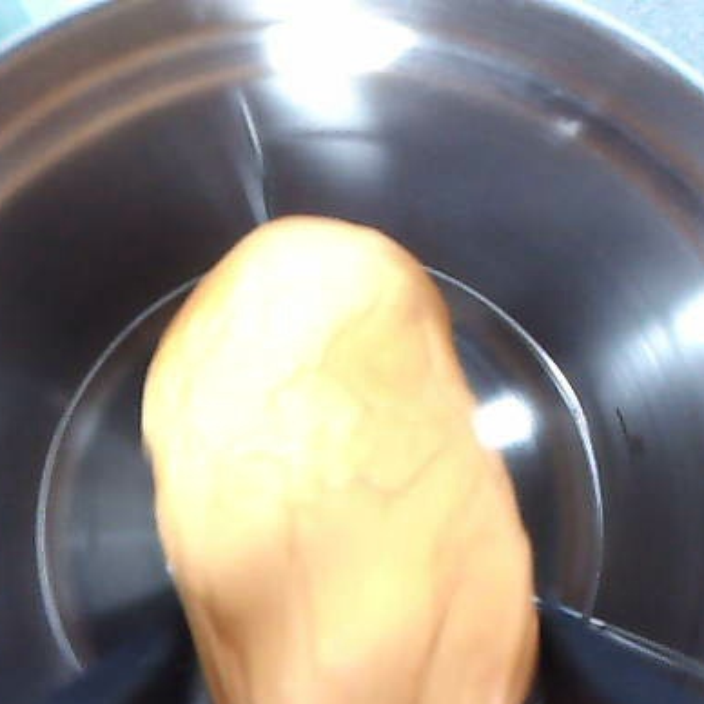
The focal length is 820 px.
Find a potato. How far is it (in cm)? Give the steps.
Pixel: (342, 527)
Edge pixels: (176, 582), (506, 472)
Apparent span = sqrt((506 - 176)^2 + (582 - 472)^2) = 348 px
Real span ≈ 4.3 cm
Distance = focal length * real span / apparent span = 820 * 4.3 / 348 = 10.1 cm
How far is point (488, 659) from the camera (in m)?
0.097
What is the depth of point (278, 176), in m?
0.132
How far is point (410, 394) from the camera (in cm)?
10.0
